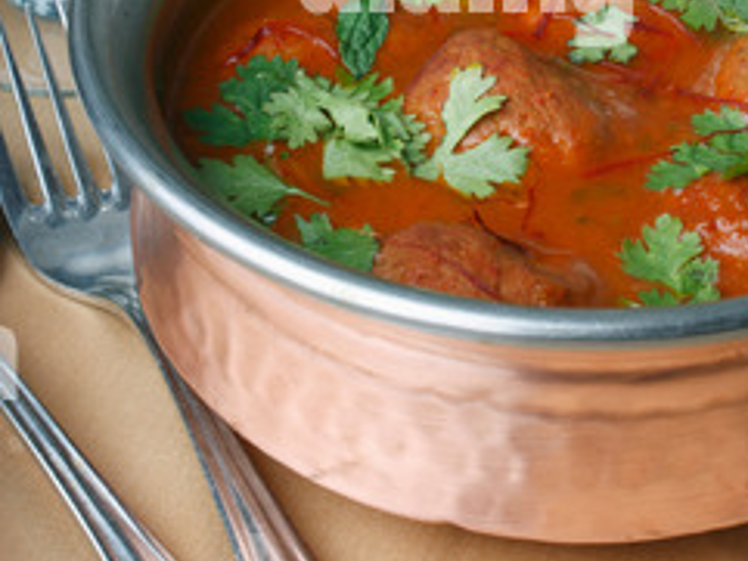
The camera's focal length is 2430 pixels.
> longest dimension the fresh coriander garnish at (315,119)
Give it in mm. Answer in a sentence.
I'd put the fresh coriander garnish at (315,119) at 47 mm.
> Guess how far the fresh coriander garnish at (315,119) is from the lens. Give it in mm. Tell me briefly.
Depth: 482 mm.
